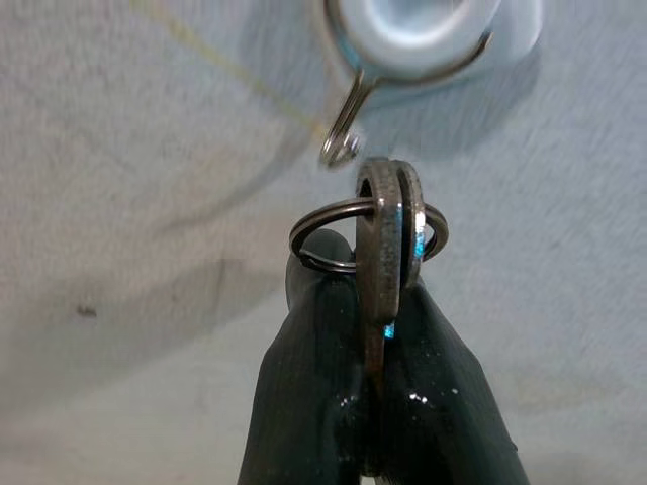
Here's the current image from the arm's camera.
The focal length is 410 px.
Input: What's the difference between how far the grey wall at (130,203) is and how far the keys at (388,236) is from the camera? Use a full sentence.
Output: The front-to-back separation from the keys at (388,236) back to the grey wall at (130,203) is 0.074 metres.
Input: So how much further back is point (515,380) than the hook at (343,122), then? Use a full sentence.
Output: Point (515,380) is more remote from the camera than the hook at (343,122) by 0.065 metres.
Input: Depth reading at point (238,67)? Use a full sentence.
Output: In camera coordinates, point (238,67) has a depth of 0.104 metres.
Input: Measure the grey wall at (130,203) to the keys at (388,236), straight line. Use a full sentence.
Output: The distance from the grey wall at (130,203) to the keys at (388,236) is 0.106 metres.
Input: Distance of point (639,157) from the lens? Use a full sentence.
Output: Relative to the camera, point (639,157) sits at a depth of 0.110 metres.
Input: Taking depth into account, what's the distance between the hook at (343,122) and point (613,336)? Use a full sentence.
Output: distance from the hook at (343,122) to point (613,336) is roughly 0.130 metres
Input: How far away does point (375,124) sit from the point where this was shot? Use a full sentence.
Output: In camera coordinates, point (375,124) has a depth of 0.109 metres.
